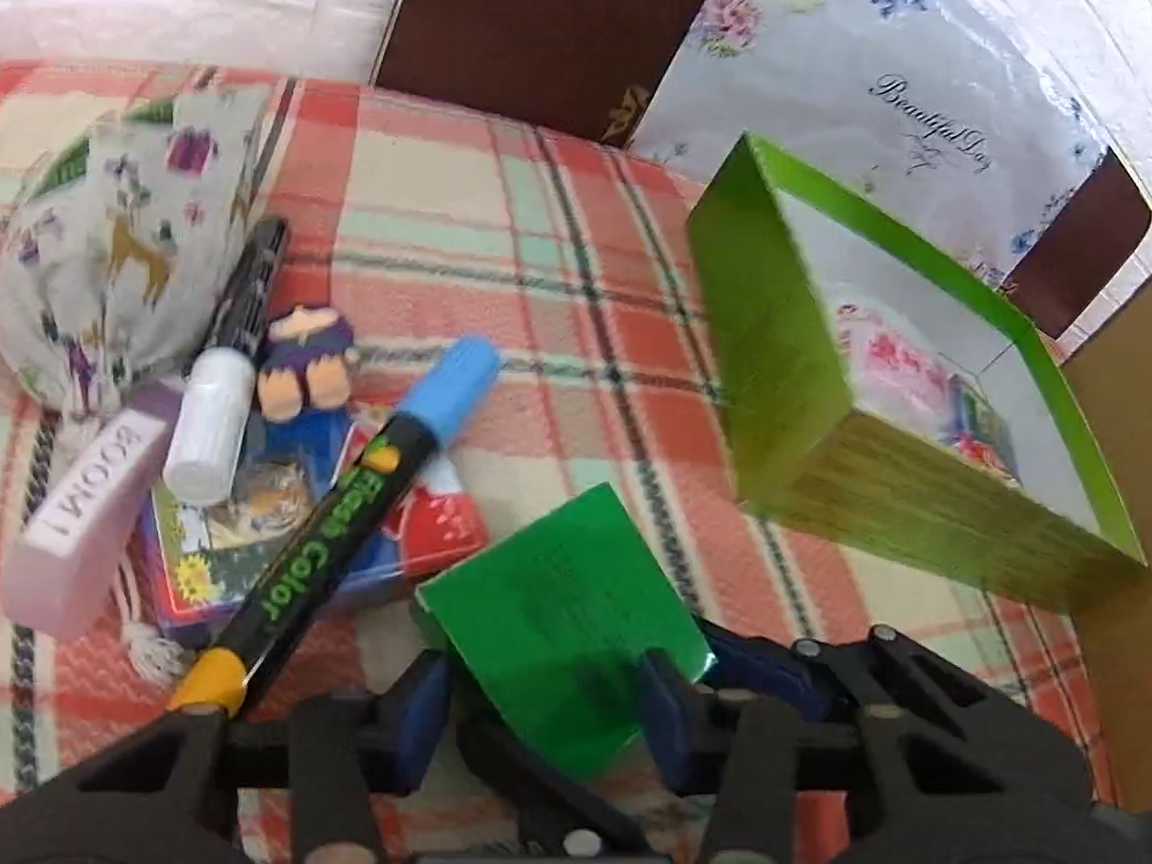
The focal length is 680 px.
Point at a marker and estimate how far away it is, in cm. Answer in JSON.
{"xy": [246, 654], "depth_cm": 12.6}
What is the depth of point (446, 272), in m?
0.255
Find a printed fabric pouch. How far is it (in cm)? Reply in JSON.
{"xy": [125, 238], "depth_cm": 14.2}
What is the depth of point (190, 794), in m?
0.069
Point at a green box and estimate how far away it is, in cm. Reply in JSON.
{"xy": [778, 234], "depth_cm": 26.0}
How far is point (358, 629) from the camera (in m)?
0.169
